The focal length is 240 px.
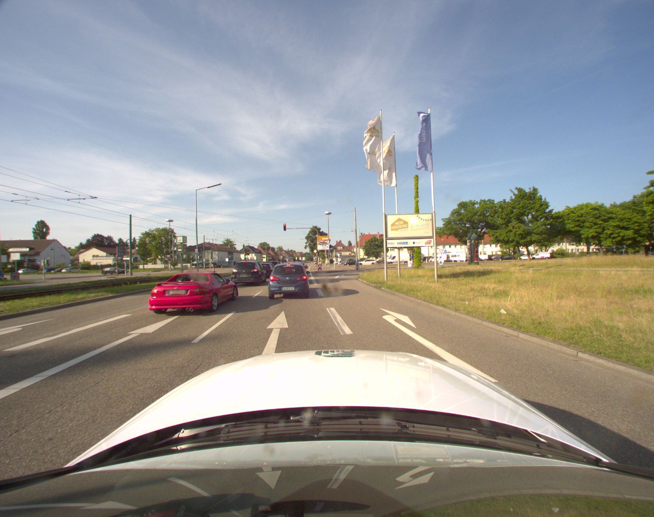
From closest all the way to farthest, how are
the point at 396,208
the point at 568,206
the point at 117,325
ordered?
the point at 117,325 < the point at 396,208 < the point at 568,206

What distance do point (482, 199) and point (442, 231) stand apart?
10299 mm

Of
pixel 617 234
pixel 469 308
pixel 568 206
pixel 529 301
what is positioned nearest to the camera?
pixel 469 308

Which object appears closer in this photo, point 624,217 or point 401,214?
point 401,214

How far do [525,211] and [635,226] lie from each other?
15.2m

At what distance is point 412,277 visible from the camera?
62.7 feet

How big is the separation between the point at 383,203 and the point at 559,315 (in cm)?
1109

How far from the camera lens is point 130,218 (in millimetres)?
39827

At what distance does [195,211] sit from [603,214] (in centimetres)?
5434

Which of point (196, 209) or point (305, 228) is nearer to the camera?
point (196, 209)

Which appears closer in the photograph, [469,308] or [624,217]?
[469,308]

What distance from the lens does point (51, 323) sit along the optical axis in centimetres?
628

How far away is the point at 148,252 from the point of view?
247ft

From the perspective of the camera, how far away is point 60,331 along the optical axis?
5578mm

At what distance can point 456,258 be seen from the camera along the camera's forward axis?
76156 mm

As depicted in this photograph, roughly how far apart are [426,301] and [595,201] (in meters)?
48.7

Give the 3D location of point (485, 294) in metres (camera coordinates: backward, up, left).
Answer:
(-10.28, -1.55, -6.46)

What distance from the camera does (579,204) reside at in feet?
130

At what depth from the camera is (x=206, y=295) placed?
7.17 meters

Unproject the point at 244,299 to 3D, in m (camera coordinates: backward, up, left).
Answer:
(-10.00, -1.72, 3.55)

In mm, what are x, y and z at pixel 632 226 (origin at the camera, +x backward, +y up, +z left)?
(-34760, 4320, -42686)

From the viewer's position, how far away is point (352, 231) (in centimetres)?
3940

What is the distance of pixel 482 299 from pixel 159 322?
408 inches
